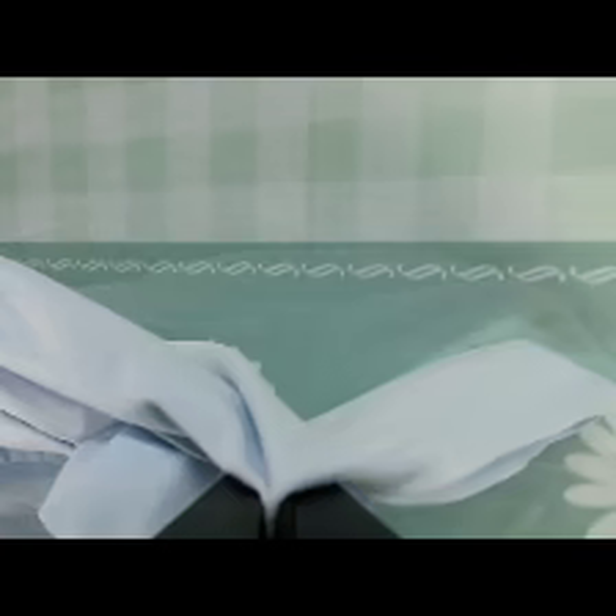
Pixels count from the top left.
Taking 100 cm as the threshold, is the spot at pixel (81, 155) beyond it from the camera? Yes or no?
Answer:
no
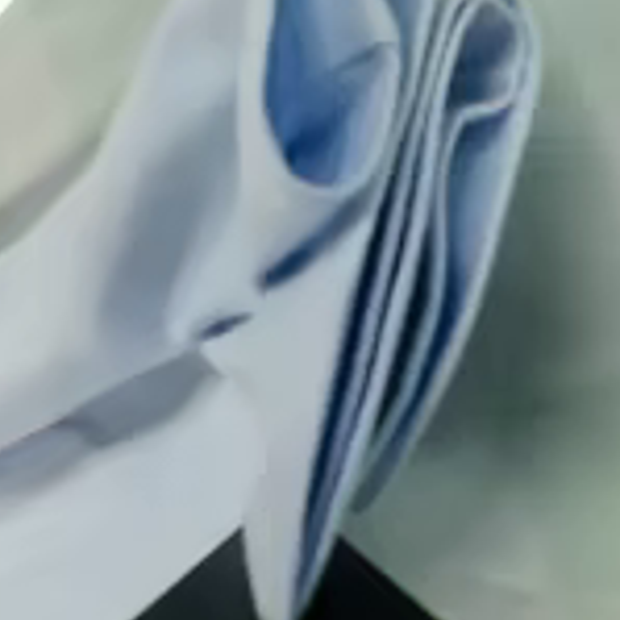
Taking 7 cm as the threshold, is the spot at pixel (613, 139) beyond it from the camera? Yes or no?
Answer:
yes
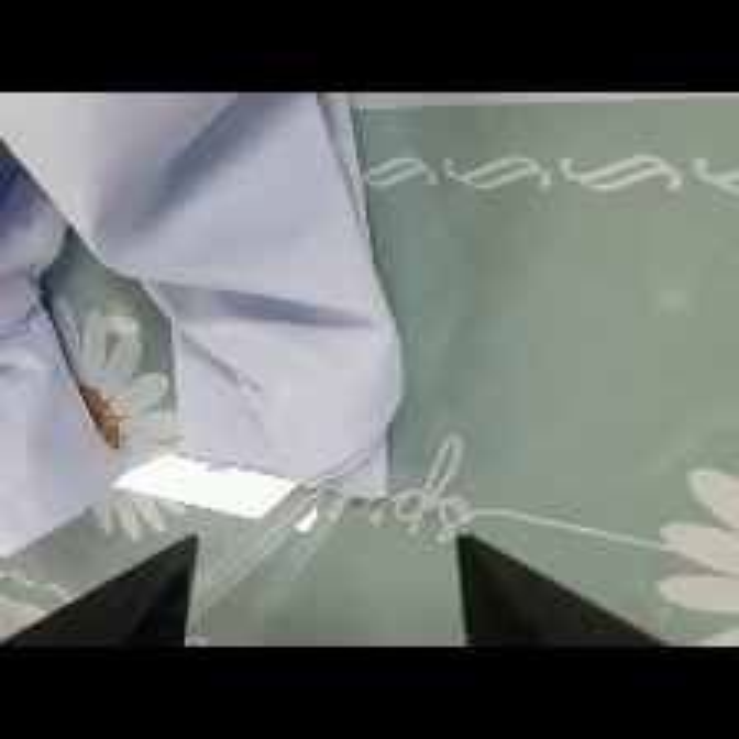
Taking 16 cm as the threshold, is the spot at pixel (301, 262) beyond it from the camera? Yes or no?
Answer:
yes
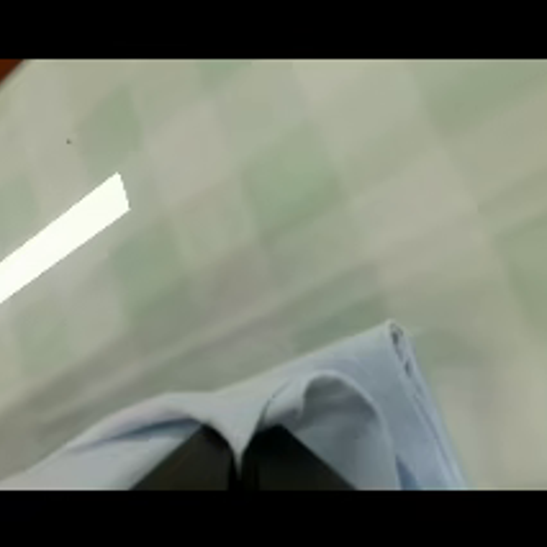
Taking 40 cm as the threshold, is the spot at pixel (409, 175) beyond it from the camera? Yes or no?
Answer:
no
